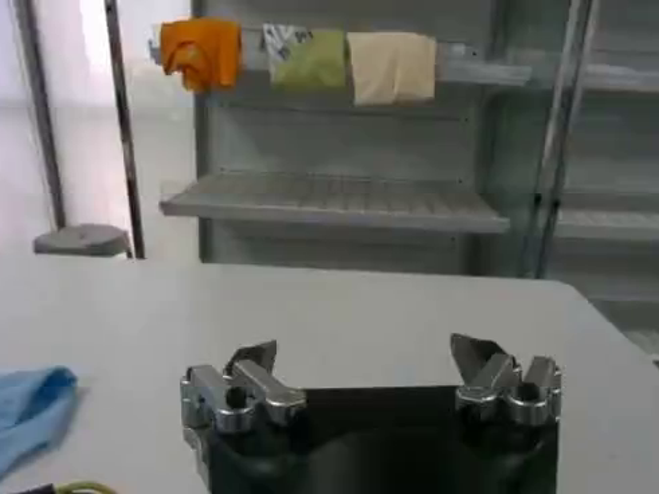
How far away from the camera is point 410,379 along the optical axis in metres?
0.391

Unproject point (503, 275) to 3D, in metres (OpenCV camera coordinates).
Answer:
(0.467, 0.077, 1.160)

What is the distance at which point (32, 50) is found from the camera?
1657 millimetres

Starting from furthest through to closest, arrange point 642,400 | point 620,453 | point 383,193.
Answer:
point 383,193 → point 642,400 → point 620,453

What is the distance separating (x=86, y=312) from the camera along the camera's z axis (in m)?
0.494

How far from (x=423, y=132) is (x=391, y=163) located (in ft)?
0.459

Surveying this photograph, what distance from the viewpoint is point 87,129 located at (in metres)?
1.736

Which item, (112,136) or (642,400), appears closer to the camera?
(642,400)

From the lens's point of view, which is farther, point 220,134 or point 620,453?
point 220,134

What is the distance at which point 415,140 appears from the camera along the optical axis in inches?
55.64

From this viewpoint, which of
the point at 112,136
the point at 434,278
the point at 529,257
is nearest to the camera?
the point at 434,278

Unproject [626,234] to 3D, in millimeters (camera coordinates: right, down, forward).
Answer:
(755, -33, 1080)

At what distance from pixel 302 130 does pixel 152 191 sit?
27.47 inches

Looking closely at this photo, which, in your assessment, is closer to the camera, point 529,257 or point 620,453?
point 620,453

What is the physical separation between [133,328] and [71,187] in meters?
1.618

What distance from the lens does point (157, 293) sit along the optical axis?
540mm

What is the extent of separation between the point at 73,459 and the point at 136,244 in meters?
0.859

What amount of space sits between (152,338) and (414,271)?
115.9cm

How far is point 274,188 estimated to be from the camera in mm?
1322

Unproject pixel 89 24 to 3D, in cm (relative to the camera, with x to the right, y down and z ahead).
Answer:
(-84.0, -77.7, 161.4)

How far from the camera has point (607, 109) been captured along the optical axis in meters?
1.300

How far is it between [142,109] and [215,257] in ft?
2.027

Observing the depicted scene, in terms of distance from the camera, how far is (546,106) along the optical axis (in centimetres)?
93.1
